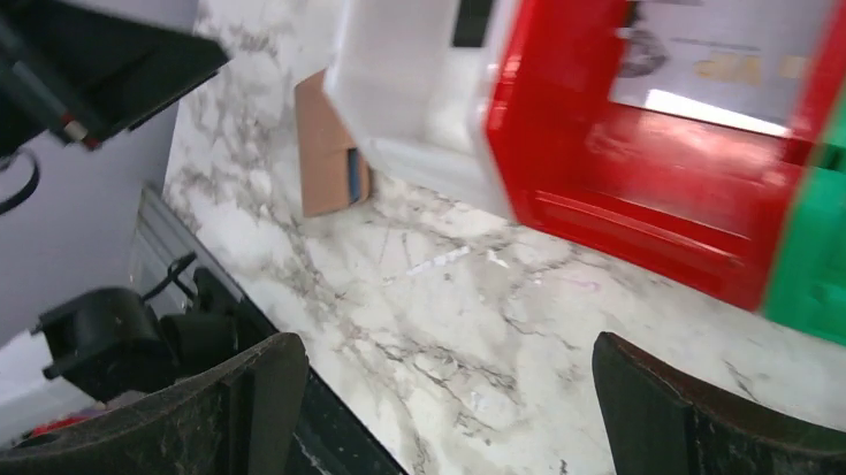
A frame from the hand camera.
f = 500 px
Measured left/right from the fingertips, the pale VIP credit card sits 4.7 in to the right.
